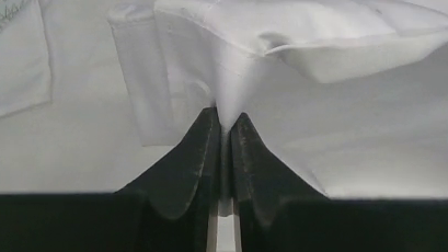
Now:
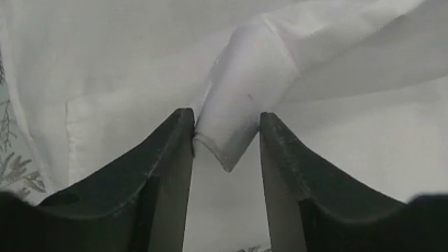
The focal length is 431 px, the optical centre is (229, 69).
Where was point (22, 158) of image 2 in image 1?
out of view
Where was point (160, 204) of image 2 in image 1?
on the gripper
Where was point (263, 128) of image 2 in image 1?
on the gripper
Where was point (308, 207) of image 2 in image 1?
on the gripper
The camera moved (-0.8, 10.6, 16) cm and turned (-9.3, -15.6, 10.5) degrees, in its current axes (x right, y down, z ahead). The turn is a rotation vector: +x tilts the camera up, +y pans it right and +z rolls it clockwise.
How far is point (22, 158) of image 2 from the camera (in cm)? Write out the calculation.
Same point in image 1: out of view, so can't triangulate
Depth ≈ 29.2 cm
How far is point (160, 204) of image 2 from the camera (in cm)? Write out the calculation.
Same point in image 1: it moves with the camera, so can't triangulate
Depth ≈ 7.1 cm
